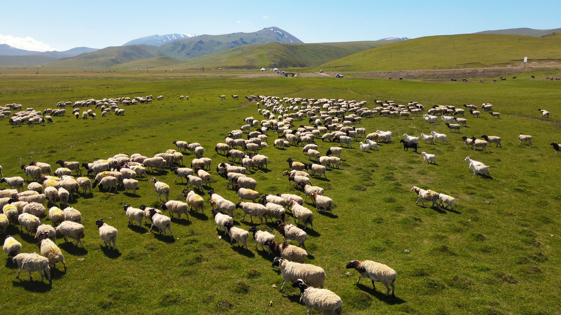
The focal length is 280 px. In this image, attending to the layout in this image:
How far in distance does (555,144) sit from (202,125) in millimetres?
39831

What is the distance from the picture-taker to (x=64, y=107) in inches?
2141

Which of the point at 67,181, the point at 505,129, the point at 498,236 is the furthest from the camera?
the point at 505,129

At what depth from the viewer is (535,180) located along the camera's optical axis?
20.8m

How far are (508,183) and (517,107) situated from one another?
3963 cm

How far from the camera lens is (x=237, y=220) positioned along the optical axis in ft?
51.9

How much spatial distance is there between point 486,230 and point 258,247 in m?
11.9

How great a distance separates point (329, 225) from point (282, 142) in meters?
16.0

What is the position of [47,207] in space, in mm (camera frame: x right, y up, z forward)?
(-13900, -2968, 16531)

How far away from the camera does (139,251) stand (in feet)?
41.6

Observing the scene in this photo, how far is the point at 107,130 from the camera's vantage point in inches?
1446

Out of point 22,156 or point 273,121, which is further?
point 273,121

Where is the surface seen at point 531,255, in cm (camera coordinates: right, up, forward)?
(1113, -438, 1231)

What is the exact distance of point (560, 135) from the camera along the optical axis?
1273 inches

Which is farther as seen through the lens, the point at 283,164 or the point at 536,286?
the point at 283,164

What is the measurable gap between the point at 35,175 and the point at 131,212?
37.1ft

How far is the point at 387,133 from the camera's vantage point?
32.5 meters

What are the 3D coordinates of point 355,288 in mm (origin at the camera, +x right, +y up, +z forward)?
(2866, -5011, 10609)

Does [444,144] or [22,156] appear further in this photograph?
[444,144]

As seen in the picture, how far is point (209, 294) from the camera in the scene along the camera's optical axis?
33.4 ft

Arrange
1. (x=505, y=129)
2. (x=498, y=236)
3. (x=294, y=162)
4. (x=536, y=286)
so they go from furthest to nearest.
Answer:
(x=505, y=129) > (x=294, y=162) > (x=498, y=236) > (x=536, y=286)

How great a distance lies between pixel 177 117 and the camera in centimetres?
4531

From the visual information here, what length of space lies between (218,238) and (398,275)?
8.39 metres
